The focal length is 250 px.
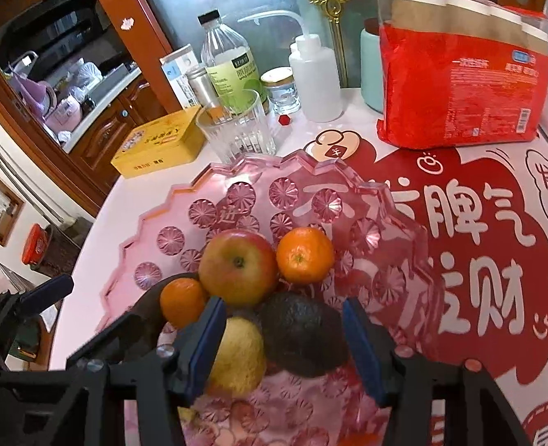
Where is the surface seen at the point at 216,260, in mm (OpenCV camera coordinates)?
(-45, 28, 190)

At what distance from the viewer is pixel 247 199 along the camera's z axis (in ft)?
0.801

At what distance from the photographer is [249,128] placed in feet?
0.964

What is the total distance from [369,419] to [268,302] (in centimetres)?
11.1

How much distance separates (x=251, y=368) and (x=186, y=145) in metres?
0.329

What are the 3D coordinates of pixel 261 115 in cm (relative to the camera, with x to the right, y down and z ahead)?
(-1.6, -13.1, 28.9)

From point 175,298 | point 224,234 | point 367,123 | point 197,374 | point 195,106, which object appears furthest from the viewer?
point 195,106

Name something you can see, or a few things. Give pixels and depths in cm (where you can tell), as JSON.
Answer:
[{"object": "red printed mat", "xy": [488, 241], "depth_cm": 18.6}, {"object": "dark avocado", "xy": [303, 335], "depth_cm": 14.4}, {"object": "pink cut-glass tray", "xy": [168, 236]}, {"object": "red-yellow apple", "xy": [238, 267], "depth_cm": 18.8}]

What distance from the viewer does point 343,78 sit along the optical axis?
0.398 metres

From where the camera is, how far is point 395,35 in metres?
0.172

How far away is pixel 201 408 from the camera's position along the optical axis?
0.490ft

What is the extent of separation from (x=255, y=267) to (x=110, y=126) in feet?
4.458

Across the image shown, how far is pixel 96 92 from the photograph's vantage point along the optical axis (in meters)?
0.971

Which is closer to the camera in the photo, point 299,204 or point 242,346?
point 242,346

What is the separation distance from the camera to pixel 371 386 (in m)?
0.062

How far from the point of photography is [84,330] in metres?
0.267

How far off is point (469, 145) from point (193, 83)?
1.415 ft

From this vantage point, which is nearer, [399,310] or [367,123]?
[399,310]
